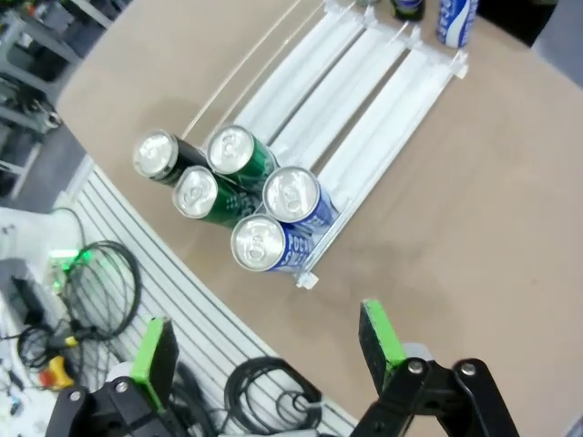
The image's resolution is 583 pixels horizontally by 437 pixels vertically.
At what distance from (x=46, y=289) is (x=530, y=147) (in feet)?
3.280

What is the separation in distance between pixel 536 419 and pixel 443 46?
0.551 metres

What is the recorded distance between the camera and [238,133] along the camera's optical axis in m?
0.311

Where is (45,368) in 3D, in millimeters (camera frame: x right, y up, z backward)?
(-642, -372, -635)

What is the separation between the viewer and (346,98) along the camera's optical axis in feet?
1.398

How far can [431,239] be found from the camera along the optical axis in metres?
0.383

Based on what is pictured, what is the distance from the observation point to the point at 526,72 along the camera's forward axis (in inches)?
14.47

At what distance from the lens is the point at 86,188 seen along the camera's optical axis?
72.6 cm

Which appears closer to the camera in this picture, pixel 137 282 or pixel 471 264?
pixel 471 264

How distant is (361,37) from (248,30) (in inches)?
7.64

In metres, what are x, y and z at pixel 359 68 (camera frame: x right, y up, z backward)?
(0.095, 0.221, -0.427)

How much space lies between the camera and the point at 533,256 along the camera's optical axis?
345 mm

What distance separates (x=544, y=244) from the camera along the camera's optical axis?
13.45 inches

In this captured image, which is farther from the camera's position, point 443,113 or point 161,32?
point 161,32

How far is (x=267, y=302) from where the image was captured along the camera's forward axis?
0.428 m

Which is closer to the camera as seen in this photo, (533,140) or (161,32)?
(533,140)

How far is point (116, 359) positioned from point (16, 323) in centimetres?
42.5
